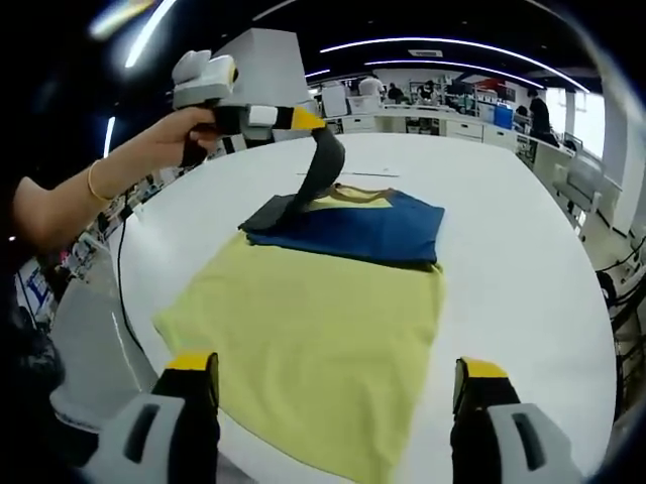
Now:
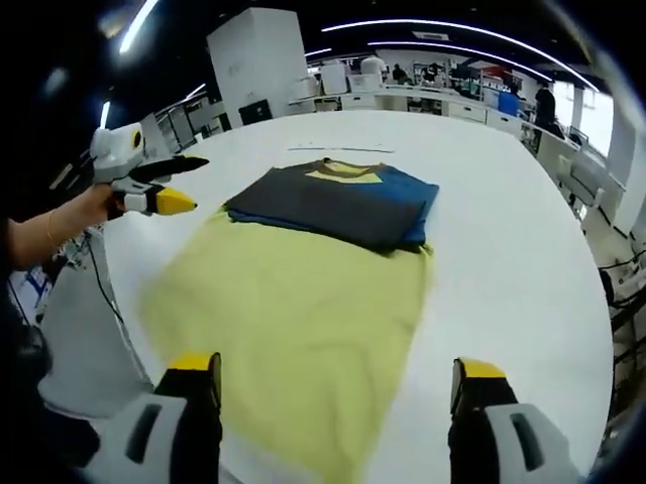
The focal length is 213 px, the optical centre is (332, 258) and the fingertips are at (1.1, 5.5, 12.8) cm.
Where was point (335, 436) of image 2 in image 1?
[368, 440]
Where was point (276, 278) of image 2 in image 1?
[299, 298]
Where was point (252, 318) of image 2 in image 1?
[279, 333]
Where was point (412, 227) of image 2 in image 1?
[423, 248]
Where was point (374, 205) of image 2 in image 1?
[386, 228]
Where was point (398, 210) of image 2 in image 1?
[408, 232]
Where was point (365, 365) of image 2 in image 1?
[388, 375]
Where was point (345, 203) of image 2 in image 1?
[359, 226]
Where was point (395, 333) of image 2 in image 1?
[413, 344]
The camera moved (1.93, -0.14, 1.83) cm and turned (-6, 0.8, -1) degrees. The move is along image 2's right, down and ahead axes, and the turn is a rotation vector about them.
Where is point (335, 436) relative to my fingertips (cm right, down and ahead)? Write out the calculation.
Match in image 1: (368, 440)
Lens distortion: too large to triangulate
Depth ≈ 11.6 cm
Right of the camera ≈ 0.2 cm
Down from the camera ≈ 13.0 cm
From the fingertips = (right, down, depth) - fingertips = (0.2, 13.0, 11.6) - (1.1, 5.5, 12.8) = (-0.9, 7.5, -1.2) cm
Between the fingers? no
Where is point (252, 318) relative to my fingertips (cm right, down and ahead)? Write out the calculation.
Match in image 1: (279, 333)
Lens distortion: too large to triangulate
Depth ≈ 19.7 cm
Right of the camera ≈ -8.0 cm
Down from the camera ≈ 6.0 cm
From the fingertips = (right, down, depth) - fingertips = (-8.0, 6.0, 19.7) - (1.1, 5.5, 12.8) = (-9.1, 0.5, 6.9) cm
Between the fingers? no
